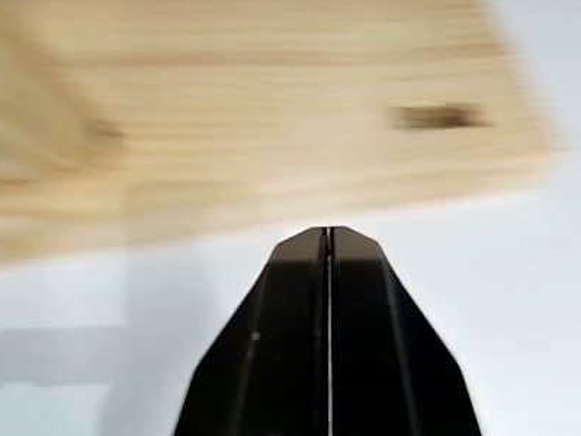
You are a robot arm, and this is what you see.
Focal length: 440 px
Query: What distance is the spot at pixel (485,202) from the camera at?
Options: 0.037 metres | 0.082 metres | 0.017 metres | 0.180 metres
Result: 0.180 metres
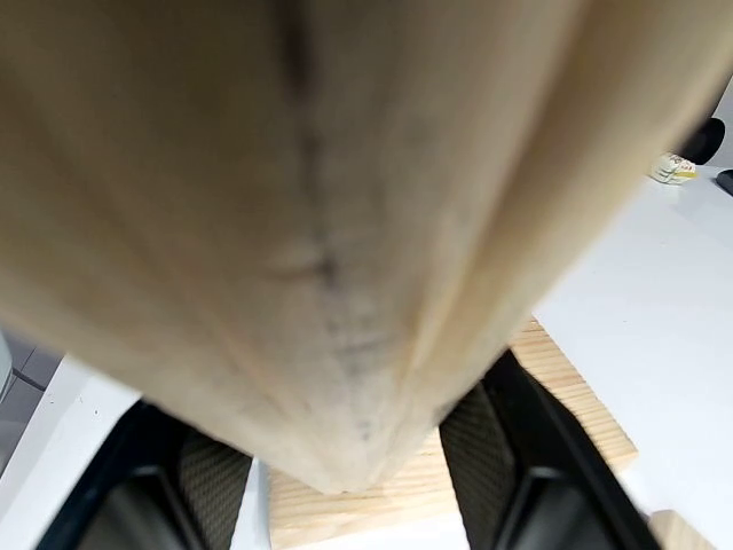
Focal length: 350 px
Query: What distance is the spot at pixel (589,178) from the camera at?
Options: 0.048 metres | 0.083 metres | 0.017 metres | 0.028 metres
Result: 0.048 metres
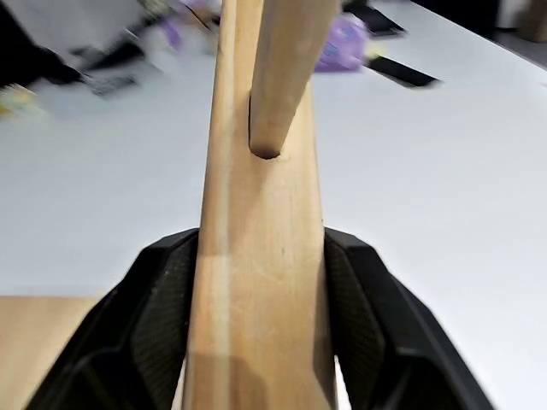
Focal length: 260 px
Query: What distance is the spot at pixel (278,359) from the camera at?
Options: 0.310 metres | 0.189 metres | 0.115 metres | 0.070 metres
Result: 0.070 metres
